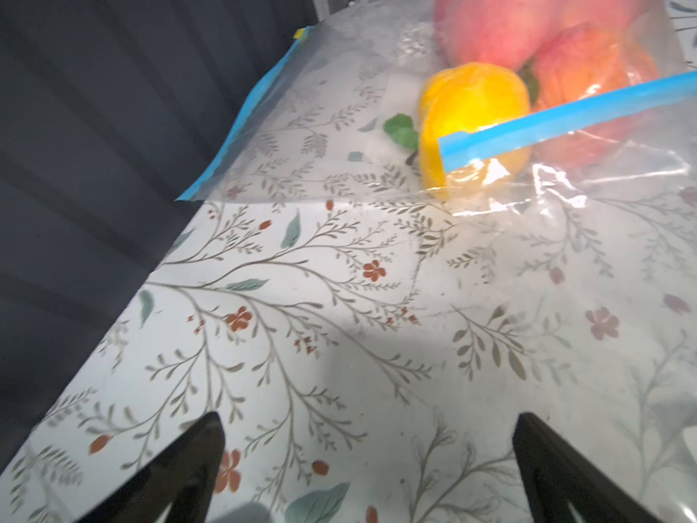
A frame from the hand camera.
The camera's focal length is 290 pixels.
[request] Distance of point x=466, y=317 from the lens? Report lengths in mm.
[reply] 163 mm
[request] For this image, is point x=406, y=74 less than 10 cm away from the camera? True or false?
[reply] false
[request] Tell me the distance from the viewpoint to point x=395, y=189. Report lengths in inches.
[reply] 8.5 in
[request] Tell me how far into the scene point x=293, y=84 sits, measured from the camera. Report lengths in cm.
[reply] 31.0 cm
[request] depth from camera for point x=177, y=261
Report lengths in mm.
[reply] 230 mm
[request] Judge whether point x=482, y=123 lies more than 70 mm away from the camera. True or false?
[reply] true
